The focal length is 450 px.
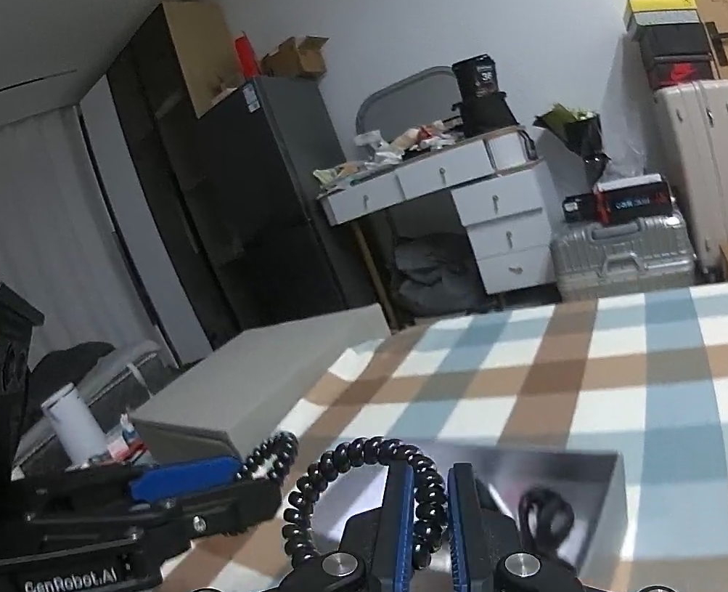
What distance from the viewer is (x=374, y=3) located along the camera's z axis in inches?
78.65

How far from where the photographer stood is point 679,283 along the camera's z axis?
1163mm

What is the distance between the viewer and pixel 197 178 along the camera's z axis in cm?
248.8

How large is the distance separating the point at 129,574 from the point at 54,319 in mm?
3732

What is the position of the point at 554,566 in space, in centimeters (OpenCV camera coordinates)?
(3.4, 4.9, 6.6)

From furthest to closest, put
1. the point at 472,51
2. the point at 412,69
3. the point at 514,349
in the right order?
the point at 412,69 → the point at 472,51 → the point at 514,349

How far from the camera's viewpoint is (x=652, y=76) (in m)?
1.351

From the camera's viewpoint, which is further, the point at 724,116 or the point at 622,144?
the point at 622,144

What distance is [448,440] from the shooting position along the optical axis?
1.281 feet

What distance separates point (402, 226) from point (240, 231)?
0.878 metres

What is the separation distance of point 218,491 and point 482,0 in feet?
7.392

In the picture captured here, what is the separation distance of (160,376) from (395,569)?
192.6cm

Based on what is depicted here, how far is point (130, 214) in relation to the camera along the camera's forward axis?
2.936 meters

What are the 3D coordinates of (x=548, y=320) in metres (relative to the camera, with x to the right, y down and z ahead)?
(0.238, 0.029, 0.545)

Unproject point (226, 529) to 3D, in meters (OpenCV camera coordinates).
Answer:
(-0.055, 0.085, 0.147)

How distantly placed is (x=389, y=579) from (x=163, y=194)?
305.2 cm

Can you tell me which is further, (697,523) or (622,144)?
(622,144)

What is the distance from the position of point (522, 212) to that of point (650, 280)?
1.866 ft

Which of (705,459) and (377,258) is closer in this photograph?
(705,459)

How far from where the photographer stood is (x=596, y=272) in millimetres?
1306

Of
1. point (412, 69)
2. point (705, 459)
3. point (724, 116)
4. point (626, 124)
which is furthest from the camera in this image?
point (412, 69)

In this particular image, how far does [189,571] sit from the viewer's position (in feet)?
1.110

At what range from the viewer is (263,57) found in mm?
2278
